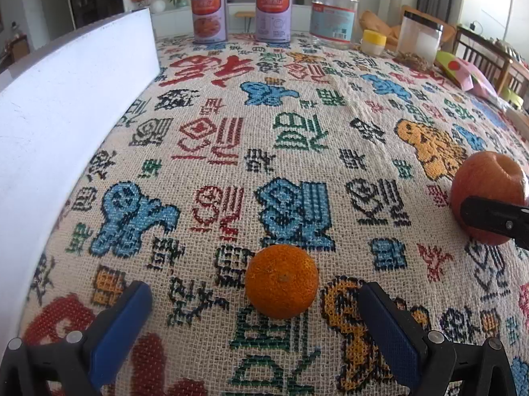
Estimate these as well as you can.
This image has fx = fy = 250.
Is the small yellow-lidded pot seen at (x=373, y=42) closest to the right or left edge of the photo? Return JSON.
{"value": "right"}

From the camera's view, would pushing the small orange seen at (x=281, y=282) on its right side make it slide toward the black-lidded jar? Return JSON.
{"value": "no"}

Measuring distance in pixels from the image's bottom edge, which of the black-lidded jar or the small orange seen at (x=281, y=282) is closer? Return JSON.
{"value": "the small orange"}

Should a centred tool travel away from or towards the right side of the frame to grab the black-lidded jar? Return JSON.
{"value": "towards"}

From which side should air be blown at the small yellow-lidded pot seen at (x=373, y=42) to move it toward the photo's middle, left or right? Return JSON.
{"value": "right"}

If an ultrasonic sensor beside the lens pinged both, which echo would return first: the small orange seen at (x=281, y=282) or the black-lidded jar? Return JSON.
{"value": "the small orange"}

